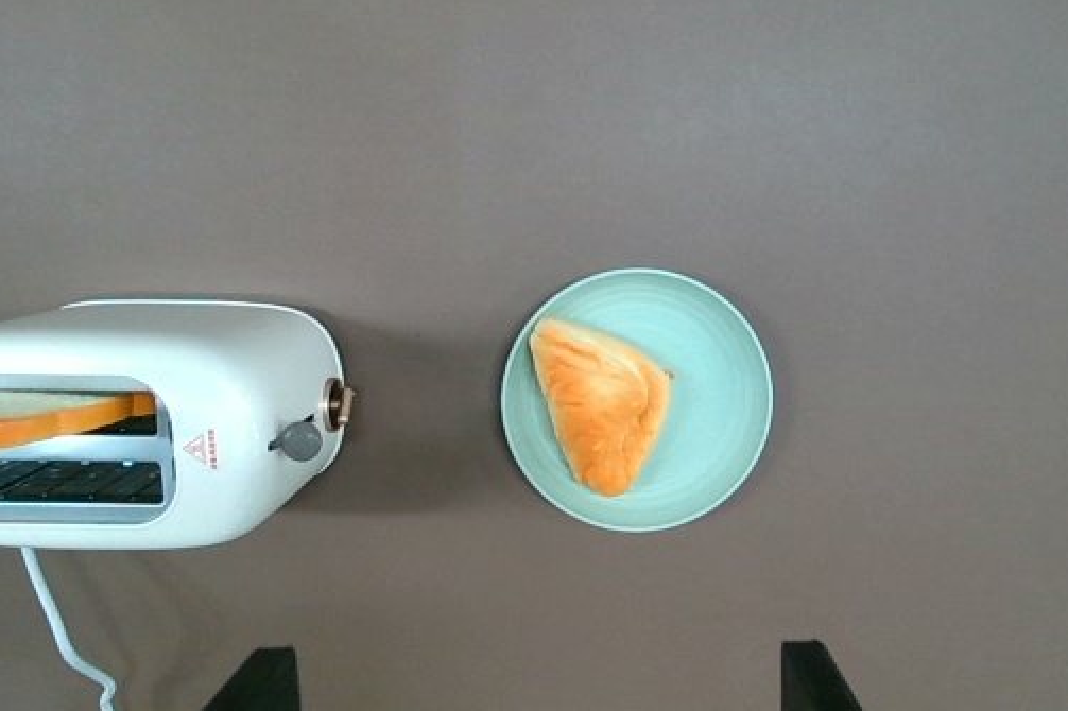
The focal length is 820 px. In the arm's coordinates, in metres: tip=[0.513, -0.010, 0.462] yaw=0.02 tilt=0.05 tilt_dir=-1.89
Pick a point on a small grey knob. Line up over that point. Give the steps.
Small grey knob: pixel (300, 440)
Where the gripper would land: (599, 320)
Gap right in the picture ≈ -0.173 m
Gap up in the picture ≈ -0.050 m
Picture right, in the arm's axes = (cos(yaw), sin(yaw)) = (cos(0.02), sin(0.02)) = (1.000, 0.020)
Picture up, in the arm's axes = (-sin(yaw), cos(yaw)) = (-0.020, 1.000)
Move = gap right * picture right + gap up * picture up = -0.173 * (1.000, 0.020) + (-0.050) * (-0.020, 1.000) = (-0.172, -0.053) m
Goal = tip + move = (0.513, -0.010) + (-0.172, -0.053) = (0.341, -0.063) m
Length of the move = sqrt((-0.172)^2 + (-0.053)^2) = 0.180 m
Lined up to begin with (within 0.02 m)? 0.180 >= 0.02, so no
